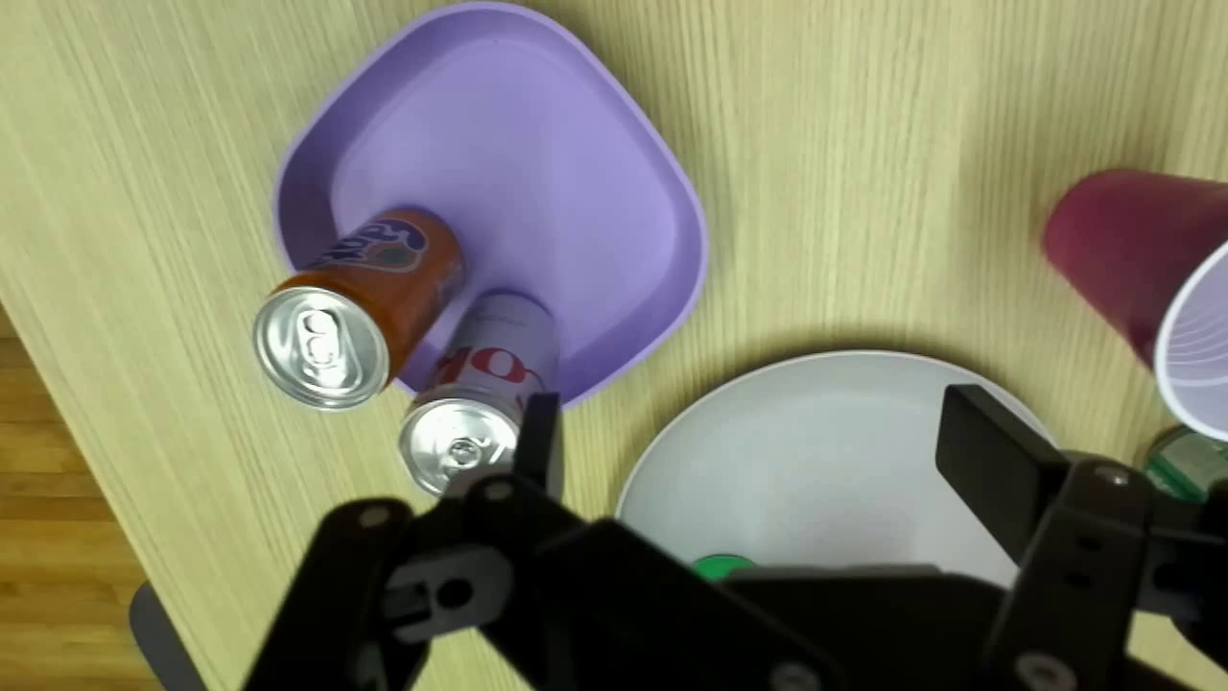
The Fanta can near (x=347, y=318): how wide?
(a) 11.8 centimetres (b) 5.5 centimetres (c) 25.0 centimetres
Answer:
b
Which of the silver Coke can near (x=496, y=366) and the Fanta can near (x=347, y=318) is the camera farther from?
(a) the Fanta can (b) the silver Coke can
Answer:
b
